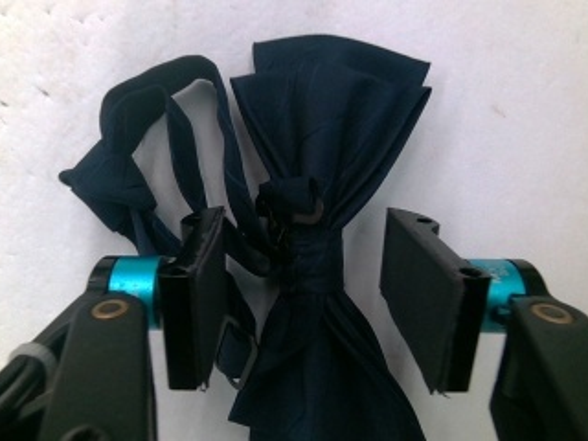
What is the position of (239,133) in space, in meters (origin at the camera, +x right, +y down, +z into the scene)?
(-0.016, -0.026, 0.116)

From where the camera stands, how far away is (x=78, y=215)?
4.73 inches

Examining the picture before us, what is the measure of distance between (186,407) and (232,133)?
0.085m

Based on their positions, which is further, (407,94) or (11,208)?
(11,208)

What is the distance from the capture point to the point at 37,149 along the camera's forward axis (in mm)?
119

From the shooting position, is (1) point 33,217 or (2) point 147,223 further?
(1) point 33,217

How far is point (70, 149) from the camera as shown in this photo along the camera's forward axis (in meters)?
0.119

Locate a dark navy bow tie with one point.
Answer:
(326, 138)

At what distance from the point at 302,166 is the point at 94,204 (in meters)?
0.051

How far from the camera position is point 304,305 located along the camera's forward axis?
8.8 cm

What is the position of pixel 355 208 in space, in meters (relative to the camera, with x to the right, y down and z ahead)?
(0.014, -0.003, 0.091)

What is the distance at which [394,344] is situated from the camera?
11.9cm

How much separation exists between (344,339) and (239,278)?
0.102 ft

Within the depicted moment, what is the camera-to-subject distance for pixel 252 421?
9.1cm

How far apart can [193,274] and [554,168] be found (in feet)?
0.339

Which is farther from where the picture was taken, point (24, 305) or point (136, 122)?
point (24, 305)

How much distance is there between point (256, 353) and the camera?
91 millimetres

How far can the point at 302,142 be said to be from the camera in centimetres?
9.4
